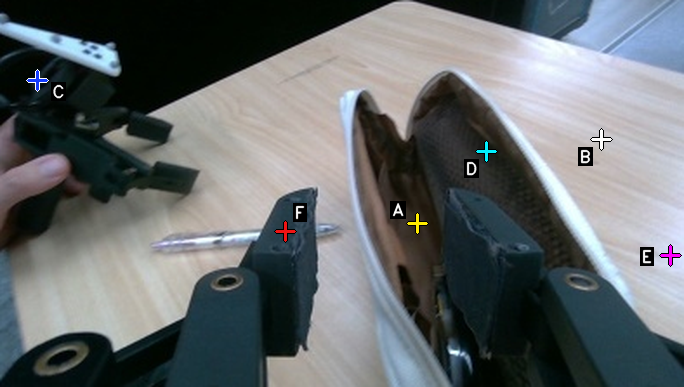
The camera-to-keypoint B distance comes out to 32.5 cm.
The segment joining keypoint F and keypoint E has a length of 28.0 cm.
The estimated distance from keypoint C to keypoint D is 31.8 cm.
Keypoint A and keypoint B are 19.2 cm apart.
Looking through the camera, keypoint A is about 27.6 cm away.
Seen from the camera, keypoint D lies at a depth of 20.8 cm.
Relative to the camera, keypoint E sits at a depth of 24.1 cm.
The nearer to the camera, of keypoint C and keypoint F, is keypoint F.
